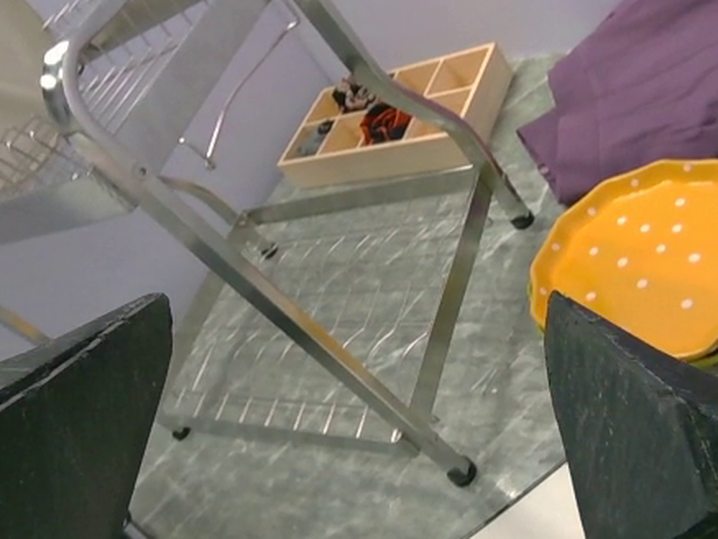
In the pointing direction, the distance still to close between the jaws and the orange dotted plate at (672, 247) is 0.233 m.
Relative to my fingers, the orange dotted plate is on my right.
